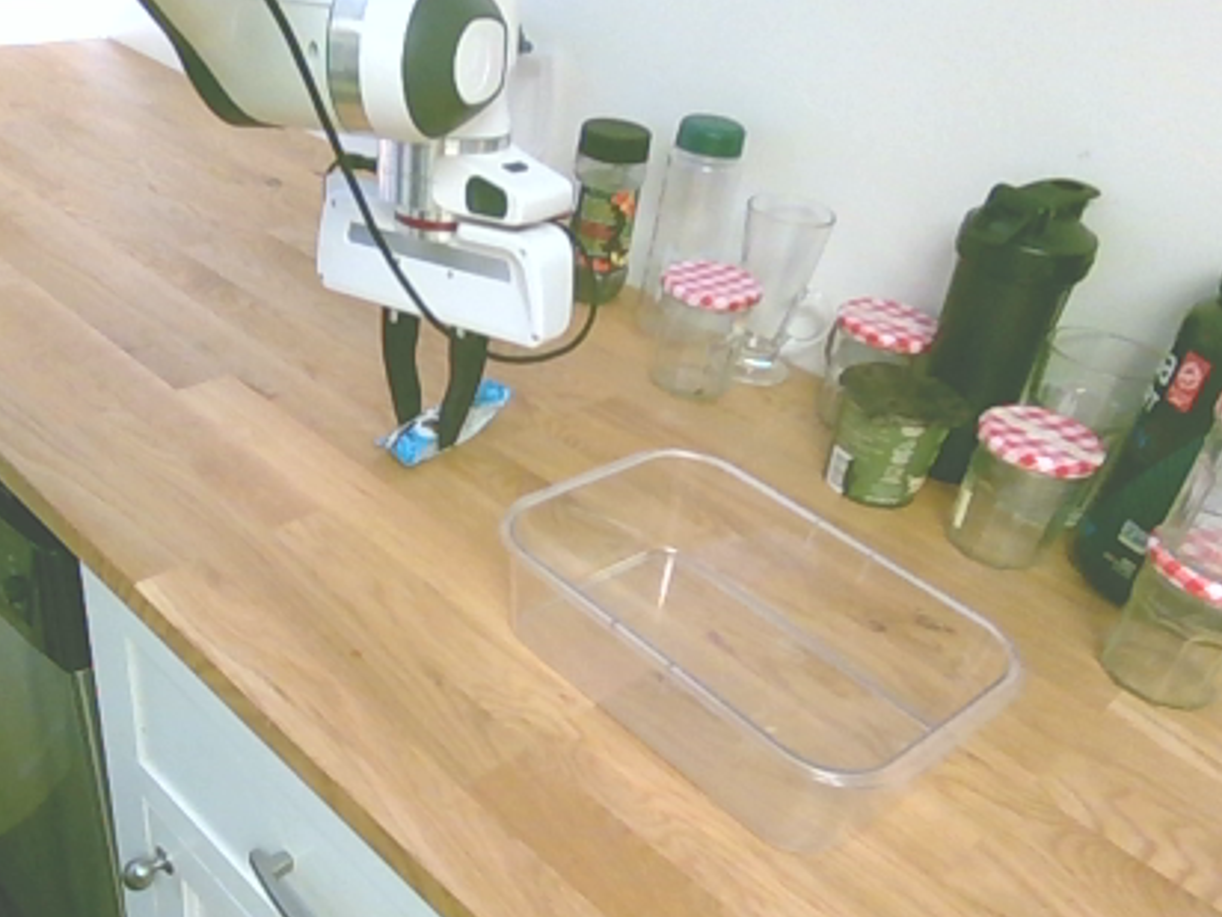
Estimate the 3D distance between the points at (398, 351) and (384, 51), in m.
0.253
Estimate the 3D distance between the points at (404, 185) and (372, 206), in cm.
6.1
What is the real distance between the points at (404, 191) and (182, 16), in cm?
17.8
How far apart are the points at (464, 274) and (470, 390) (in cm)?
8.5
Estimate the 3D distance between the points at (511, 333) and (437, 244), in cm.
8.1
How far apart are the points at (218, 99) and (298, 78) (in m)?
0.061
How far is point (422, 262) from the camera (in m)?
0.790
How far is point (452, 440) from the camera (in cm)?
84.3
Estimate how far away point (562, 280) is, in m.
0.755
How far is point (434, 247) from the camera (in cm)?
78.3
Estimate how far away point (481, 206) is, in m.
0.727
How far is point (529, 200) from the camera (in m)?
0.717
